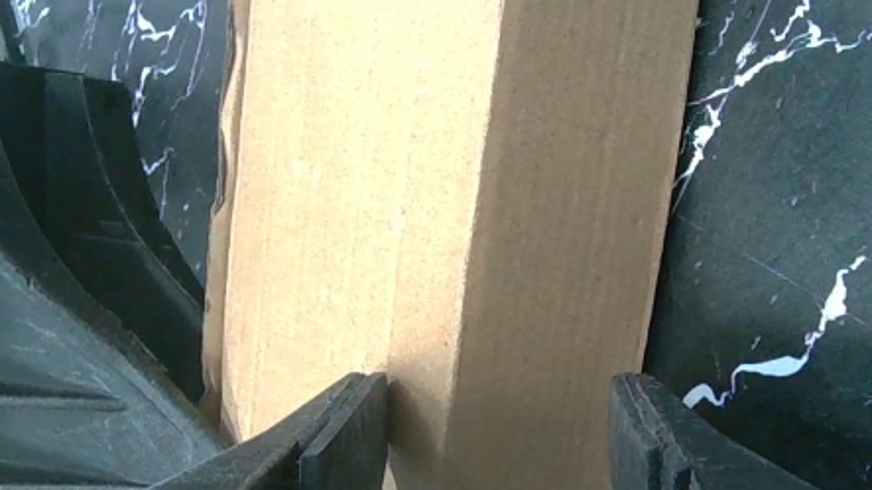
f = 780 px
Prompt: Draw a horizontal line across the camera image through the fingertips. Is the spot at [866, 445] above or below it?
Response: Below.

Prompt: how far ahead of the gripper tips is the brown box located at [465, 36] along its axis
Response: About 35 mm.

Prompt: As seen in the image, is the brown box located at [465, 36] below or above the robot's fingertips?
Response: Above.

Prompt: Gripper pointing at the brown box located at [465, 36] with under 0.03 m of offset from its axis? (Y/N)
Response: N.

